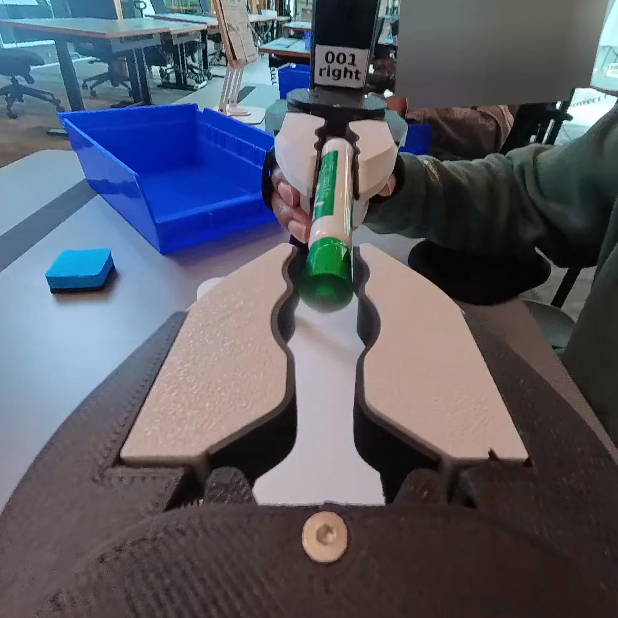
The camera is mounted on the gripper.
Operator: Depth estimate for the marker at (327, 213), please. I need it in centimeters. No need to be exact. Answer in JSON.
Robot: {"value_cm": 15}
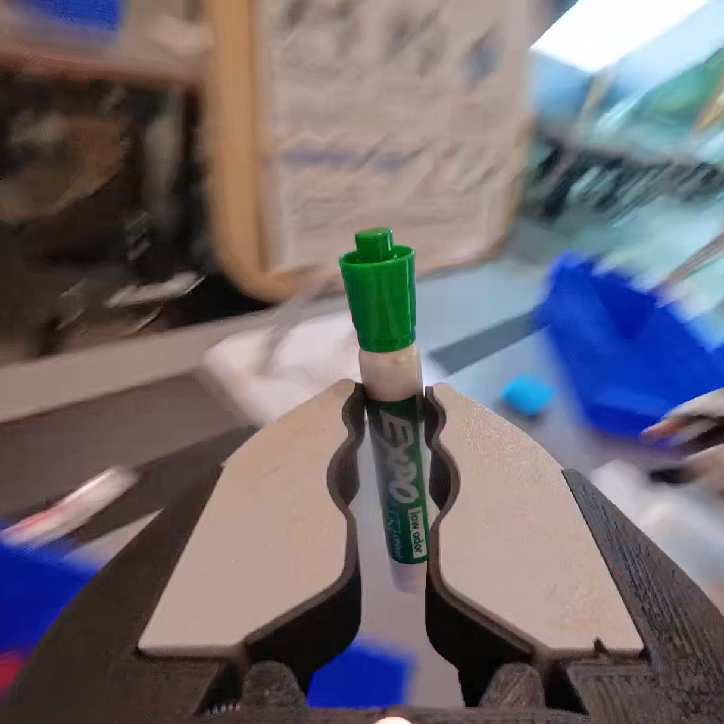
Operator: Depth estimate for the green marker at (390, 406), please. I need it in centimeters. No need to be exact. Answer in JSON.
Robot: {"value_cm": 13}
